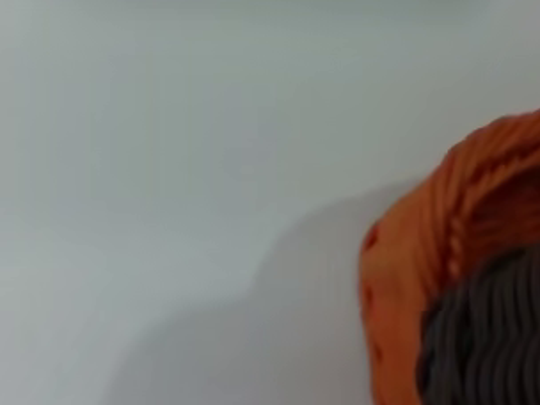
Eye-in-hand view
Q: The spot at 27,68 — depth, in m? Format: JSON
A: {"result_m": 0.321}
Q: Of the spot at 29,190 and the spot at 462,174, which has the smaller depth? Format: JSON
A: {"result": "spot at 462,174"}
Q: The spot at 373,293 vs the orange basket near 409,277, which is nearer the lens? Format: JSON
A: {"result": "orange basket near 409,277"}
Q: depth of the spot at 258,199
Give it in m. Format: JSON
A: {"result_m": 0.348}
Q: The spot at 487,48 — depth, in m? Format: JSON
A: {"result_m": 0.374}
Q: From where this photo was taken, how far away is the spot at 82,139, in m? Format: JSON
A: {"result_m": 0.327}
